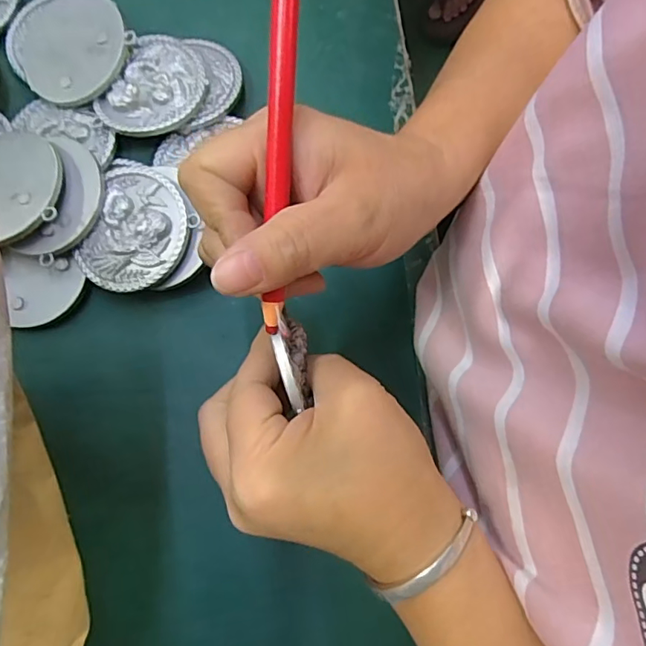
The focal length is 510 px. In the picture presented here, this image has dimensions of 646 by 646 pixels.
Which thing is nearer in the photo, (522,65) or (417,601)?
(417,601)

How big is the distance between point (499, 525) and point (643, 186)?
13.6 centimetres

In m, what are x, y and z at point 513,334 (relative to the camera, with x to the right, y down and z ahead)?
(0.084, 0.006, 0.224)

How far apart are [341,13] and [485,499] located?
349 mm

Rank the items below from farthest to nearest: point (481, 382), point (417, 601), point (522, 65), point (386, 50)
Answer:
1. point (386, 50)
2. point (522, 65)
3. point (481, 382)
4. point (417, 601)

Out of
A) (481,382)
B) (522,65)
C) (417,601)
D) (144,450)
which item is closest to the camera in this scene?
(417,601)

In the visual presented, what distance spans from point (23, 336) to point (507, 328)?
28.2 cm

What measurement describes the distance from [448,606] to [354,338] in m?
0.163

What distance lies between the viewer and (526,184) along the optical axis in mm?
221

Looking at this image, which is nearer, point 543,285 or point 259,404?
point 259,404

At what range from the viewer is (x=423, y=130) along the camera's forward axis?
0.233 m

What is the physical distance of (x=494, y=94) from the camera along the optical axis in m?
0.249

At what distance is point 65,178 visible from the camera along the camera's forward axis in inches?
12.69

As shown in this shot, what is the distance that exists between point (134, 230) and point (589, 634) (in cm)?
30.0

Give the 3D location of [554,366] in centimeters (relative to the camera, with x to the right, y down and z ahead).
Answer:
(9.3, 1.9, 20.5)

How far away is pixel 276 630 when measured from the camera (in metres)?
0.277

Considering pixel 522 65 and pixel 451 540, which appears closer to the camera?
pixel 451 540

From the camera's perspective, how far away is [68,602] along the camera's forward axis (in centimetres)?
20.9

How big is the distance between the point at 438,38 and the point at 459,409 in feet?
3.988

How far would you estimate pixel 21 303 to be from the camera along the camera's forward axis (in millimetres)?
321

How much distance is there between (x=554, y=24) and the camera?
264mm

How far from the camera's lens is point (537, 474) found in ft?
0.607

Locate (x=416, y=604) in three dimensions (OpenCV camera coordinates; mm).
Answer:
(35, 104, 179)
